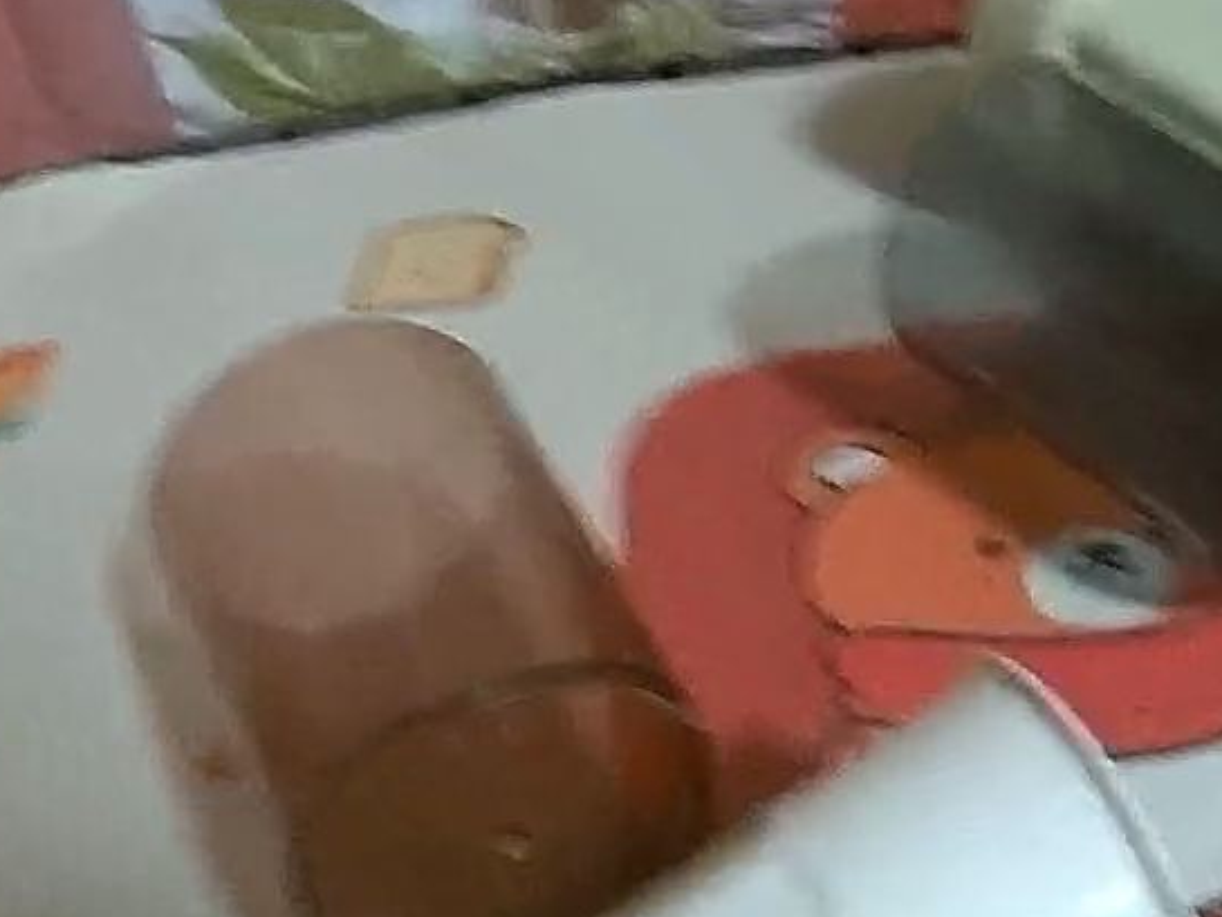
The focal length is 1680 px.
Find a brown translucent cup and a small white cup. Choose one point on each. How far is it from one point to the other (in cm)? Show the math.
Brown translucent cup: at (476, 749), depth ≈ 21.8 cm
Small white cup: at (949, 911), depth ≈ 18.0 cm
Gap across the image ≈ 5.5 cm
Depth gap = 21.8 − 18.0 = 3.8 cm
Distance = √(gap across the image² + depth gap²) = √(5.5² + 3.8²) = 6.7 cm
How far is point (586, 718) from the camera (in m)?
0.220
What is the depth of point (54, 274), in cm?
45.1
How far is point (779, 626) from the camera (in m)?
0.295
